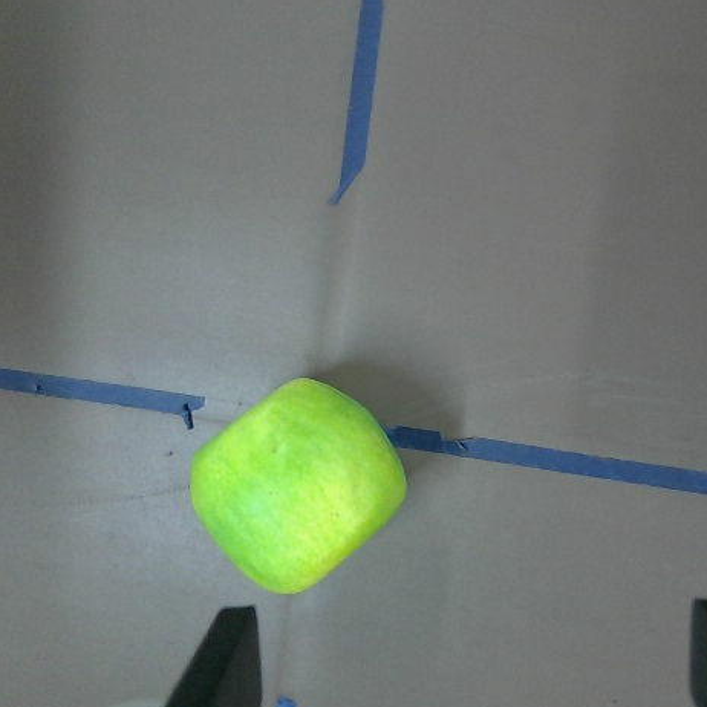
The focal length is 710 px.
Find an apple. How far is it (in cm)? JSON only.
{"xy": [297, 484], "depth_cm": 26.0}
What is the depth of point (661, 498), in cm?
31.5
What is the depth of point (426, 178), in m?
0.307
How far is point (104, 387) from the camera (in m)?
0.332
